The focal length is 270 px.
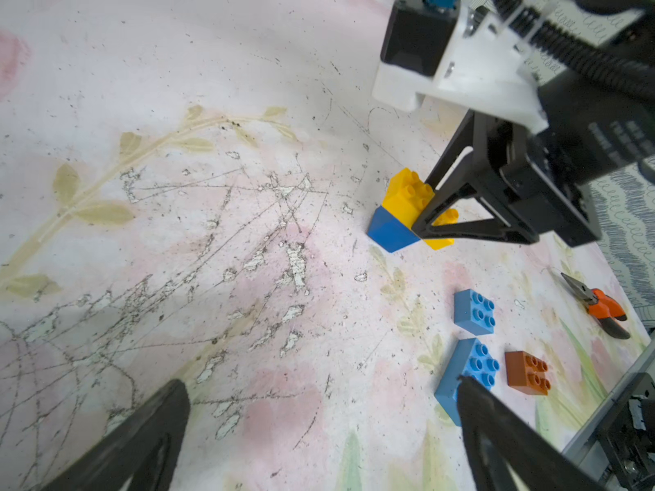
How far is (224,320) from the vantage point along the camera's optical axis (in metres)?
0.179

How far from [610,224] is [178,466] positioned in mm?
822

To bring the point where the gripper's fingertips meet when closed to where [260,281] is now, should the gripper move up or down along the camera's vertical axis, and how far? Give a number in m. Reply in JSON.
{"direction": "up", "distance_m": 0.024}

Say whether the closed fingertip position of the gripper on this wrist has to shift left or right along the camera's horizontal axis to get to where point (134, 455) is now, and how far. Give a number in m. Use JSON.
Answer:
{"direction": "left", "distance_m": 0.047}

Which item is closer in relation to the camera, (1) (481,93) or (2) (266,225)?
(1) (481,93)

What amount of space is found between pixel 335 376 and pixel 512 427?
0.468 feet

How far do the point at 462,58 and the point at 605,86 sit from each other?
6.2cm

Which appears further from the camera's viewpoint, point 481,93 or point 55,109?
point 55,109

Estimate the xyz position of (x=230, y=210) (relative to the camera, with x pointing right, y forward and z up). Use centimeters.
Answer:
(-7.4, 20.7, 2.5)

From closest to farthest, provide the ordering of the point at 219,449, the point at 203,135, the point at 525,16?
1. the point at 525,16
2. the point at 219,449
3. the point at 203,135

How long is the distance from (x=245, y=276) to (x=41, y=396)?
11.1 cm

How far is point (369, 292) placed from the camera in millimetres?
243

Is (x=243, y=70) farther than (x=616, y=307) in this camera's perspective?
No

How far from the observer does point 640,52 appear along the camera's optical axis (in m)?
0.118

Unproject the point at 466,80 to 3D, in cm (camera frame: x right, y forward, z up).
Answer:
(7.1, 14.1, 7.9)

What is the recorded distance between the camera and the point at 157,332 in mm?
160

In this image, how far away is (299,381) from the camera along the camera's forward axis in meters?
0.189

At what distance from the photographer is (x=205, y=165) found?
21.0cm

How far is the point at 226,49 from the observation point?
261mm

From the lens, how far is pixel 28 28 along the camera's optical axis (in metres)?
0.182

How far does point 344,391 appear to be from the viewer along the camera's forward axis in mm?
201

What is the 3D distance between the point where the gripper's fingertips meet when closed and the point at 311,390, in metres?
0.104

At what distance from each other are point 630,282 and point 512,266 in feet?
1.419

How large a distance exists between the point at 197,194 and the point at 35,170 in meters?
0.088

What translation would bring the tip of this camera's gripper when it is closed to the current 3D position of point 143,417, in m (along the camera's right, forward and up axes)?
(-0.048, -0.021, 0.004)

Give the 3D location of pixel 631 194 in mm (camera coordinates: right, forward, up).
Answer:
(607, 560, 96)

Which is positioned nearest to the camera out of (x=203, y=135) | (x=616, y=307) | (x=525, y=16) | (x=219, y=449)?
(x=525, y=16)
